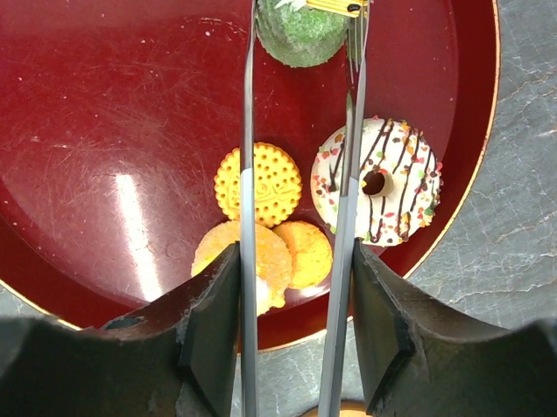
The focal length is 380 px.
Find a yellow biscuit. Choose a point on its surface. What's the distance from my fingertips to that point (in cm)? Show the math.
Where the fingertips would meet: at (298, 251), depth ~ 15.0 cm
Yellow biscuit: at (305, 239), depth ~ 21.9 cm
Ahead = object depth - fingertip depth = 21.9 - 15.0 = 6.9 cm
Right of the fingertips ~ 0.3 cm
Down from the fingertips ~ 0.1 cm
Straight-line distance = sqrt(ahead**2 + right**2 + down**2) = sqrt(6.9**2 + 0.3**2 + 0.1**2) = 6.9 cm
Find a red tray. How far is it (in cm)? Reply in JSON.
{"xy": [88, 85], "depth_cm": 20.2}
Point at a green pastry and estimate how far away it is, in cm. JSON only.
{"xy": [299, 30], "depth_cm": 16.9}
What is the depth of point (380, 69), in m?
0.211
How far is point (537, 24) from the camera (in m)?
0.216
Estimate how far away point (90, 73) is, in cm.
20.1
